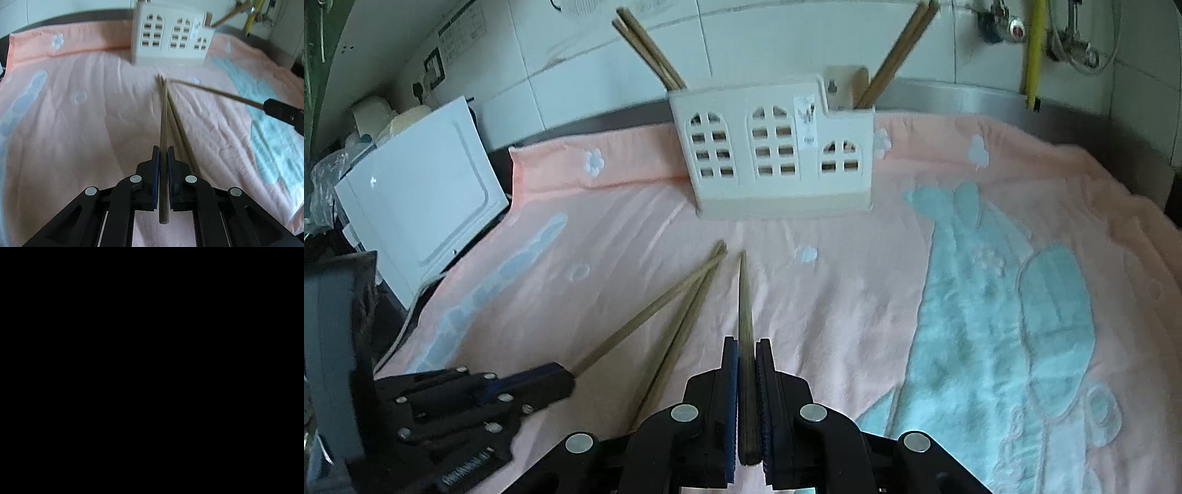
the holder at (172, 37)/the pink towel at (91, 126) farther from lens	The holder.
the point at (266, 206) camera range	122 mm.
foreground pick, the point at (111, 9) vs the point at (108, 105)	The point at (108, 105).
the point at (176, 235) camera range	110 mm.
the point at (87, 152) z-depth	160 mm.
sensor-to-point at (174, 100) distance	237 mm.
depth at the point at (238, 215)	48 mm.
